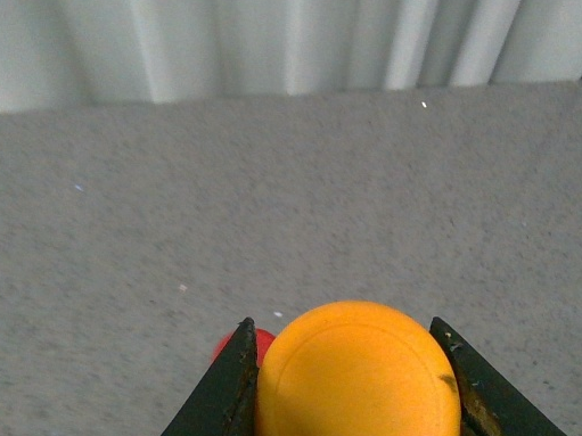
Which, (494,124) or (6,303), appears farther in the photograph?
(494,124)

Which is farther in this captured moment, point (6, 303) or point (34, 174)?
point (34, 174)

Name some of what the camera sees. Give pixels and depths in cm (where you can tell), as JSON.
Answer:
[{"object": "yellow button", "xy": [357, 400], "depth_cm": 7.7}, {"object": "red cap", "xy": [263, 342]}]

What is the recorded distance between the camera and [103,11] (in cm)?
42.7

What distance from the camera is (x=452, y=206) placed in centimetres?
41.1

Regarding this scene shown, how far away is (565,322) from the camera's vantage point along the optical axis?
334 mm

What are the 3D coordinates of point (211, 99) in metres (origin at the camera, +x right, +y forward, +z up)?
(-0.088, 0.505, 0.130)

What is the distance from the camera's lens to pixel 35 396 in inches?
11.23

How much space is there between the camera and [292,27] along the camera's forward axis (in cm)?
45.5

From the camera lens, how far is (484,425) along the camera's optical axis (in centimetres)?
6.9

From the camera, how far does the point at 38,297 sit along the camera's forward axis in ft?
1.09

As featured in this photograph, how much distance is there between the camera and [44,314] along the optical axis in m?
0.32

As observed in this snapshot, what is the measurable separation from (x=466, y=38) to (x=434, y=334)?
481 millimetres

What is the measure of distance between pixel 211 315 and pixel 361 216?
156 mm

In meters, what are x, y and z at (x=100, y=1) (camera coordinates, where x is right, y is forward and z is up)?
(-0.174, 0.419, 0.198)

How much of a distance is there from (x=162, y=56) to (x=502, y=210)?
35.6 cm

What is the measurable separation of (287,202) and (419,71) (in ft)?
0.78

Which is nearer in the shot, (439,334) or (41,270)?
(439,334)
